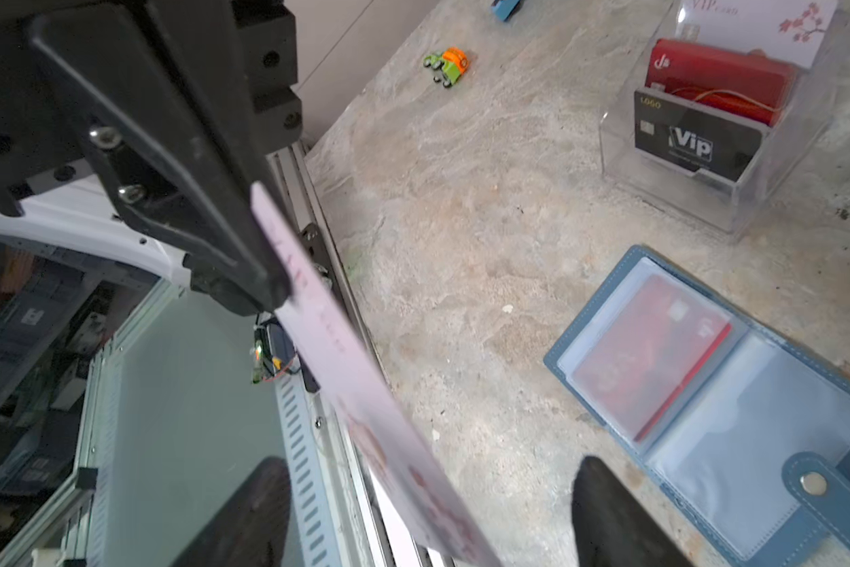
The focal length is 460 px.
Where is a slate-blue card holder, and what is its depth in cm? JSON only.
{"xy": [731, 418], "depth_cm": 25.2}
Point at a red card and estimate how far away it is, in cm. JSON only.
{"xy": [646, 355], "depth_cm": 28.8}
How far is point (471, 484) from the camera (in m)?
0.34
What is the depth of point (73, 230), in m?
0.36
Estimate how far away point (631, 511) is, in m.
0.07
